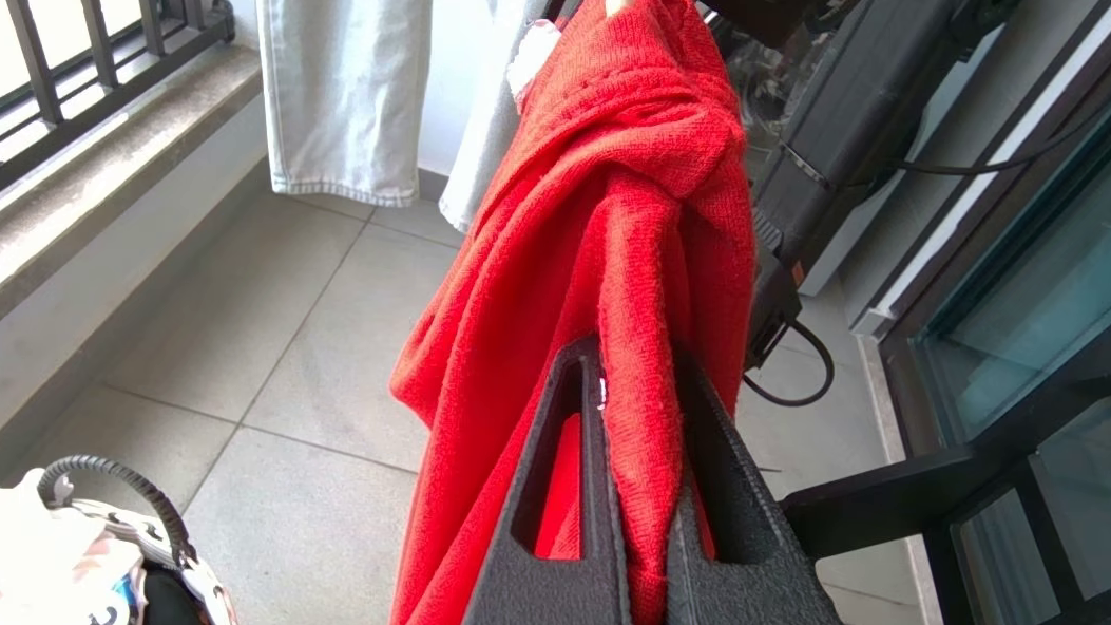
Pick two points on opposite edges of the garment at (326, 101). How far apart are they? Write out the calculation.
True span ~ 19.5 cm
Endpoints: (265, 101), (422, 101)
Apparent span = 422 - 265 = 157 px
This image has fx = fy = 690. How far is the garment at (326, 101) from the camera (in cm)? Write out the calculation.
Depth = focal length * true span / apparent span = 690 * 19.5 / 157 = 85.7 cm
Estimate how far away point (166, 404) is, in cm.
109.5
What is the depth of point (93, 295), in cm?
103.1
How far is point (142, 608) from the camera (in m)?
0.58
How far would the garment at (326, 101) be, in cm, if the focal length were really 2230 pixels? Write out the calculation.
Depth = focal length * true span / apparent span = 2230 * 19.5 / 157 = 277.0 cm
